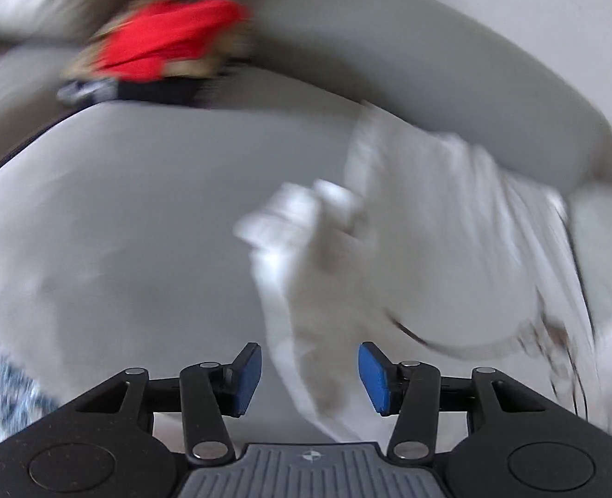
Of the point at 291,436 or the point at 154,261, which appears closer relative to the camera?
the point at 291,436

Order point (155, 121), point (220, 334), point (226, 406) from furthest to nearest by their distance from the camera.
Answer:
point (155, 121) → point (220, 334) → point (226, 406)

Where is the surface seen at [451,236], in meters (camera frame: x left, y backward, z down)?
(-0.167, -0.367, -0.016)

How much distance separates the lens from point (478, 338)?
10.58 inches

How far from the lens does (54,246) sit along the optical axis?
0.22m

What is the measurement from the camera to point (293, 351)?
20.2 cm

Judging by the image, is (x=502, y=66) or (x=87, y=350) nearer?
(x=87, y=350)

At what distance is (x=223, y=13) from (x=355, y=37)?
0.847 feet

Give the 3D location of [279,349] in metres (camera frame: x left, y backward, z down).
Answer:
(0.017, -0.206, 0.062)

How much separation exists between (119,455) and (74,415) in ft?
0.07

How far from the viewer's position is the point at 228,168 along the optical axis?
0.34 meters

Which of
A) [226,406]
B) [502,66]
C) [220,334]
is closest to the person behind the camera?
[226,406]

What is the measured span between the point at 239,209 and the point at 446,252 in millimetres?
216

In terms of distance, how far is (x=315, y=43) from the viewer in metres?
0.57

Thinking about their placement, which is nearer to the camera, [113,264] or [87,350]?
[87,350]

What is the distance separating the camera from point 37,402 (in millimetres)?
145

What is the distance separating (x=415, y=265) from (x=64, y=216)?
0.33 m

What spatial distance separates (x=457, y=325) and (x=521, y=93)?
50.5 centimetres

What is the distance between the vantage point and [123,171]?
305 millimetres

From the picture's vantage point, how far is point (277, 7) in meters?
0.56

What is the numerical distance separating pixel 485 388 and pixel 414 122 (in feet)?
1.95

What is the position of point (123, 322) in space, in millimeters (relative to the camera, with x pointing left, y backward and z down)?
(120, -198, 47)

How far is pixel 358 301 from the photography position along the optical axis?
25.8 cm
